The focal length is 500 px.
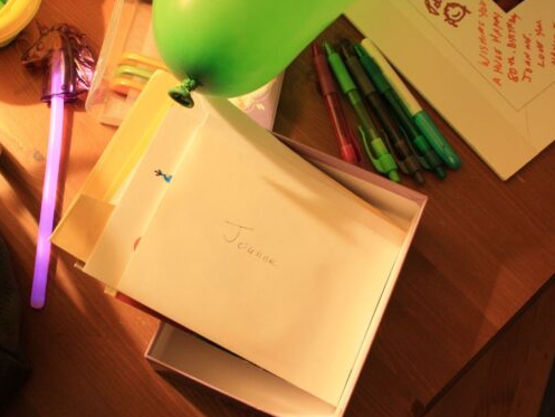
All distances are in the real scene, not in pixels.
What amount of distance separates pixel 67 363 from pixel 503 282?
0.37m

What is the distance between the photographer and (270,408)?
1.16 ft

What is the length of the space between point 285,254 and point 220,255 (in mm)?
47

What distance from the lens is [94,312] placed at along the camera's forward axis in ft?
1.28

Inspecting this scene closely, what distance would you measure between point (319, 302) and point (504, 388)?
473 millimetres

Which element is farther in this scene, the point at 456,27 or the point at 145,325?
the point at 456,27

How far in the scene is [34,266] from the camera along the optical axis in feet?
1.30

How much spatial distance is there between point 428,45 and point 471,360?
0.95 ft

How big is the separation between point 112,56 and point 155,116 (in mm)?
97

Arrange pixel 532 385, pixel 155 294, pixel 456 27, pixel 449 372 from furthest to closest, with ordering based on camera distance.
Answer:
pixel 532 385 → pixel 456 27 → pixel 449 372 → pixel 155 294

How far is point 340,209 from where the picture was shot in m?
0.37

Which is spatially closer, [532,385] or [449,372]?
[449,372]

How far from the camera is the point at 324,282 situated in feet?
1.19

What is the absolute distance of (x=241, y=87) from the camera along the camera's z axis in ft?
1.08

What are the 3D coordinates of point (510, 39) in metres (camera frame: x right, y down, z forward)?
(0.23, -0.16, 0.49)

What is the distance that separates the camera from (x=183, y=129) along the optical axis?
0.37m

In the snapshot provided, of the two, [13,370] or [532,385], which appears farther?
[532,385]

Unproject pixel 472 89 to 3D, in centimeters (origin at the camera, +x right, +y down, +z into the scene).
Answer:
(18, -11, 48)

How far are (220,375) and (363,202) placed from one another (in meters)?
0.17

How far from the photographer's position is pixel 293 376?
35 cm

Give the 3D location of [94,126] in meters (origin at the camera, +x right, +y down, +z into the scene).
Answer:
(-0.16, -0.07, 0.43)

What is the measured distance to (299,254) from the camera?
0.36 metres

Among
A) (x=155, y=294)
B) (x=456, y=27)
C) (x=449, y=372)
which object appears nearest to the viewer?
(x=155, y=294)
